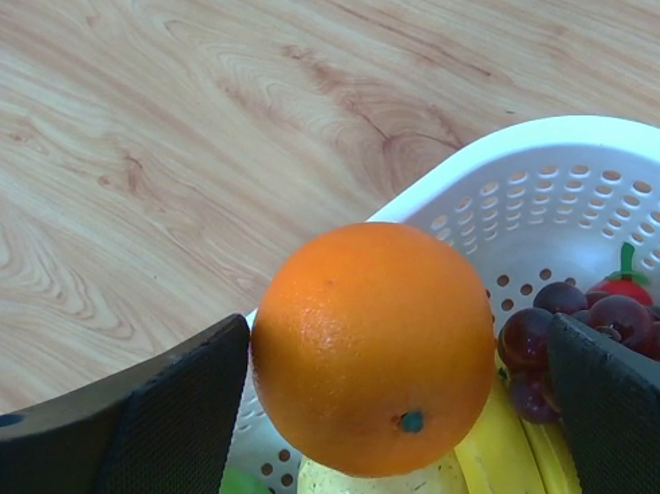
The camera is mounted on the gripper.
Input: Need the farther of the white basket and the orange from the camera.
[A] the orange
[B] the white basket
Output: B
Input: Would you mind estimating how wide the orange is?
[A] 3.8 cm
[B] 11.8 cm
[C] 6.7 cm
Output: C
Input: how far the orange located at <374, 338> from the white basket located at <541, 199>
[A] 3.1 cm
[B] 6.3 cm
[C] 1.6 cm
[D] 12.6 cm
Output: D
